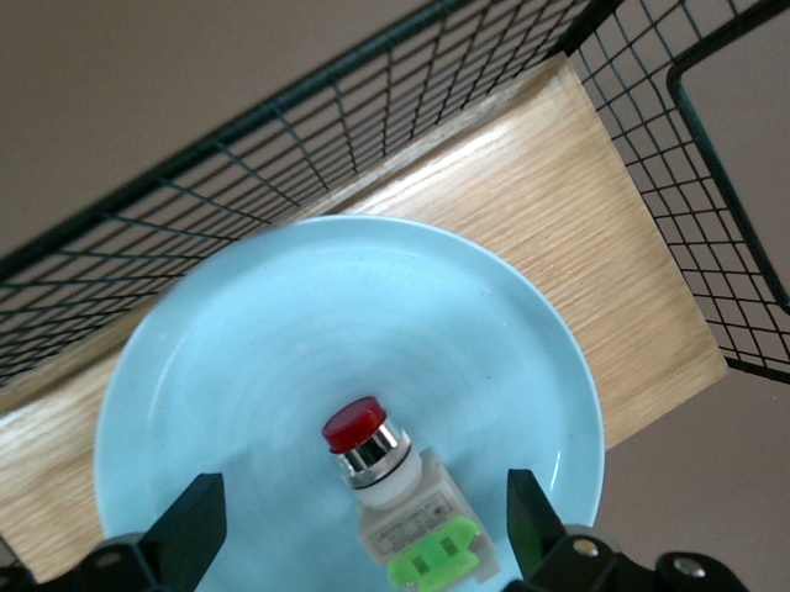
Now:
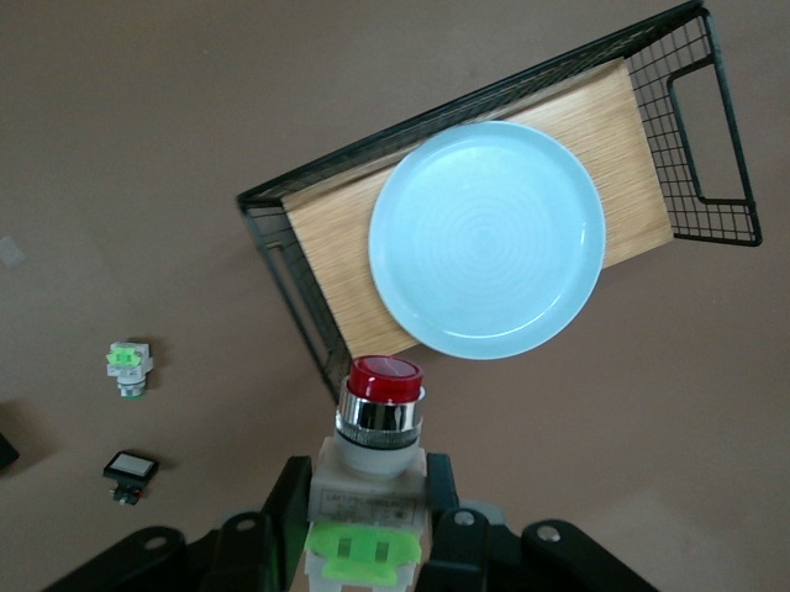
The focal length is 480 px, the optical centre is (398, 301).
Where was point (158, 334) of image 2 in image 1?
out of view
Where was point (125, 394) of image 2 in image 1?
out of view
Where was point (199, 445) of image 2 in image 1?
out of view
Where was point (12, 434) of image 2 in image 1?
out of view
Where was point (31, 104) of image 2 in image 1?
out of view
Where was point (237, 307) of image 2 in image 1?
hidden
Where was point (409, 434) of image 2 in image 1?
moved
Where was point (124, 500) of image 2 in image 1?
out of view
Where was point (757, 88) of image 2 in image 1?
[768, 84]
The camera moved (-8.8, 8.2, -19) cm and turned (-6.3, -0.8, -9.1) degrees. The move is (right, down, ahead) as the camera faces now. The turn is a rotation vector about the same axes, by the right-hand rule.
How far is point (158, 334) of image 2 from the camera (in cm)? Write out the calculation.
Same point in image 1: out of view, so can't triangulate
Estimated depth ≈ 55.6 cm
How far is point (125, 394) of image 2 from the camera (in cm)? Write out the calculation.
Same point in image 1: out of view, so can't triangulate
Estimated depth ≈ 54.7 cm
